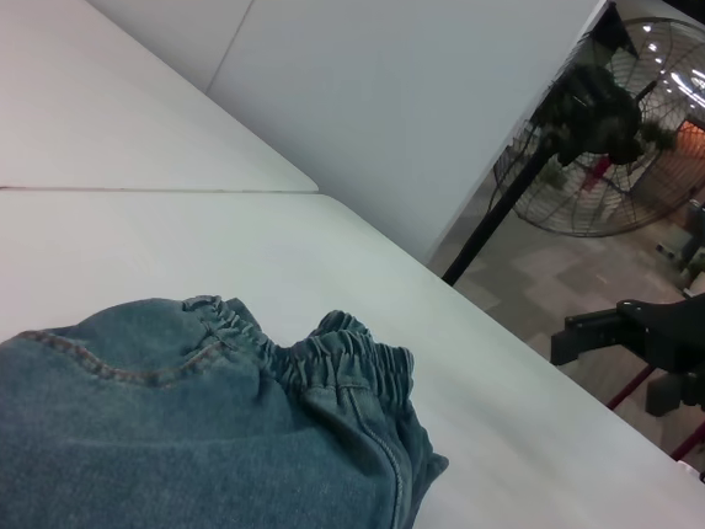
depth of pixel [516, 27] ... 87.5 centimeters
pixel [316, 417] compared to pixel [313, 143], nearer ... pixel [316, 417]
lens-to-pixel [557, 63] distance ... 86.3 centimeters
